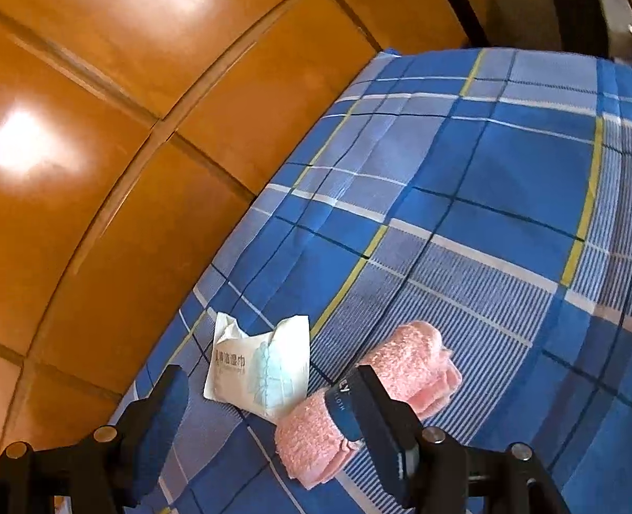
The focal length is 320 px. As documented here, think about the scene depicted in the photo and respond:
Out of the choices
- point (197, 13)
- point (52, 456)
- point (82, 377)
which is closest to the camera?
point (52, 456)

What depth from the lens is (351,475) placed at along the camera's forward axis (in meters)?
0.174

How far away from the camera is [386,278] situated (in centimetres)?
24.7

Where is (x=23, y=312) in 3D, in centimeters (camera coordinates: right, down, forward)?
(-38.5, 6.7, 29.7)

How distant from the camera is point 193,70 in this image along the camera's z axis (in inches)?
14.02

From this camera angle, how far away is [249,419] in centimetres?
24.7

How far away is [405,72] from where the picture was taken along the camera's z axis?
38.5 centimetres

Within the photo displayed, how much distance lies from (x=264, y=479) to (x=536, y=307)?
0.741ft

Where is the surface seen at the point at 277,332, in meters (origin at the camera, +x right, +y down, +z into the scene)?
(-0.027, 0.055, 0.230)

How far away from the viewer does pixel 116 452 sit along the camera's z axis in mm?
59

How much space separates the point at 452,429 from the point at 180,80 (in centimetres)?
45.6

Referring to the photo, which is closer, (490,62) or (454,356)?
(454,356)

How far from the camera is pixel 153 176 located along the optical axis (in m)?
0.370

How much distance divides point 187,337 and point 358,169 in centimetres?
27.9

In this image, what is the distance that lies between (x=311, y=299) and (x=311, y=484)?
0.506 feet

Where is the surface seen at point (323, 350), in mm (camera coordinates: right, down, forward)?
(7, 72, 245)

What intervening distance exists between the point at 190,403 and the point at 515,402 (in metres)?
0.299

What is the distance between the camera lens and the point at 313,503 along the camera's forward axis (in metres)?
0.173

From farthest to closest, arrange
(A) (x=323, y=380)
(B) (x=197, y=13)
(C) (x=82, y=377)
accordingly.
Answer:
1. (C) (x=82, y=377)
2. (B) (x=197, y=13)
3. (A) (x=323, y=380)

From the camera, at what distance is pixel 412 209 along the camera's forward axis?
266 millimetres

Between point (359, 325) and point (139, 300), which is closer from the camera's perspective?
point (359, 325)

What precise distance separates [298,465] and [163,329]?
346 mm
